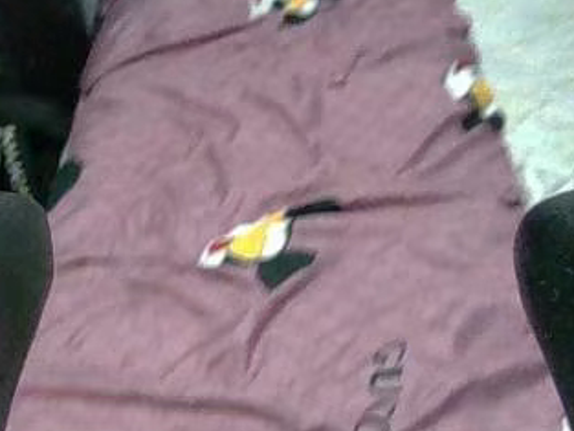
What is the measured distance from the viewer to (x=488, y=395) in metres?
0.512

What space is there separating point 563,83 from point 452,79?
151 mm

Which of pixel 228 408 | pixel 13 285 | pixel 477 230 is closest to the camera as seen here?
pixel 13 285

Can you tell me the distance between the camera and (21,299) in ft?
0.296

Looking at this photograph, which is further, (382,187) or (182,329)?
(382,187)

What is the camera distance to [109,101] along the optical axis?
2.890ft

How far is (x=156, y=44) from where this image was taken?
95.0 centimetres

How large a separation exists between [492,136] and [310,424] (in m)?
0.396

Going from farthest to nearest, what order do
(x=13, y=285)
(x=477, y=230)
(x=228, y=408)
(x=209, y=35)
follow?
(x=209, y=35) > (x=477, y=230) > (x=228, y=408) > (x=13, y=285)

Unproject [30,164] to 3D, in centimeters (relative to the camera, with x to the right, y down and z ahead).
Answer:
(-35.5, -7.1, 100.8)

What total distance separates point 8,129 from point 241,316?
22.87 inches

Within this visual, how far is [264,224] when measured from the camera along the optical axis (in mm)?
670

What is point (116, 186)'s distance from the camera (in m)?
0.745

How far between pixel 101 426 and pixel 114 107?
445 mm

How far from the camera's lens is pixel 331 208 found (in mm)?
680

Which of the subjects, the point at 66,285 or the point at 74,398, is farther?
the point at 66,285

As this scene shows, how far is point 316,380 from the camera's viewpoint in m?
0.533

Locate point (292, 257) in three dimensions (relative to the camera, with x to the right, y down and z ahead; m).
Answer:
(0.003, 0.035, 0.635)

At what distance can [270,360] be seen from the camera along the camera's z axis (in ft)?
1.809

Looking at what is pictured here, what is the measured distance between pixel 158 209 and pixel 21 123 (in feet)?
1.314

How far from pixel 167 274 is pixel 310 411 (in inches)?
7.61

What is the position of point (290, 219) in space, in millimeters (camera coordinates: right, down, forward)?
(2, 3, 673)
